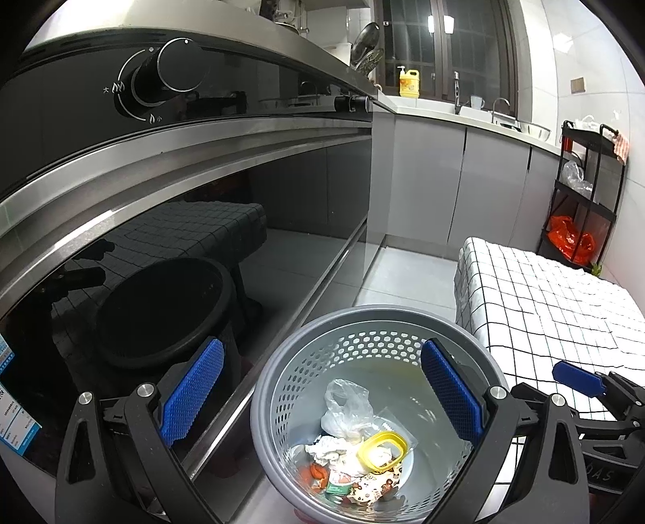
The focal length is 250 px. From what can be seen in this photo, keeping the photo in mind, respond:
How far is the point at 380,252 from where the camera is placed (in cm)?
134.4

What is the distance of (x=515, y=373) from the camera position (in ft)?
0.729

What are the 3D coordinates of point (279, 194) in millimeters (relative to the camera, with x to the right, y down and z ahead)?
(-55, -95, 301)

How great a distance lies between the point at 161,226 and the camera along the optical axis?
6.23 inches

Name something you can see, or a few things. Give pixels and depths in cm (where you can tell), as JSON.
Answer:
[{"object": "grey perforated bin", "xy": [363, 312], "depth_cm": 30.6}, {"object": "knob", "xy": [169, 77]}, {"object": "clear plastic bag", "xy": [347, 407]}, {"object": "printed snack wrapper", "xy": [375, 488]}, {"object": "black-and-white checked cloth", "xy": [544, 302]}, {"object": "red bag", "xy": [571, 238]}]

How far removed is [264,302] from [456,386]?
0.284 metres

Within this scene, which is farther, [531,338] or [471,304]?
[471,304]

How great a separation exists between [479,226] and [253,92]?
125.6cm

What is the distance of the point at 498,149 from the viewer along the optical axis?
0.849 m

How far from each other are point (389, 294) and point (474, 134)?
0.866 meters

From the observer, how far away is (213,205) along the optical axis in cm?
20.3

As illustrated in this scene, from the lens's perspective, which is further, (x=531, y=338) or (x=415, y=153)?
(x=415, y=153)

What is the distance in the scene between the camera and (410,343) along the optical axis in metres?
0.314

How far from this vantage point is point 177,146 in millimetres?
140

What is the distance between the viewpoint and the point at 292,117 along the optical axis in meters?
0.266

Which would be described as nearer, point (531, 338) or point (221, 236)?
point (221, 236)

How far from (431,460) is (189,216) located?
447 millimetres

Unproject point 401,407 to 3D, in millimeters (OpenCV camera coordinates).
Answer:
(131, 229, 355)
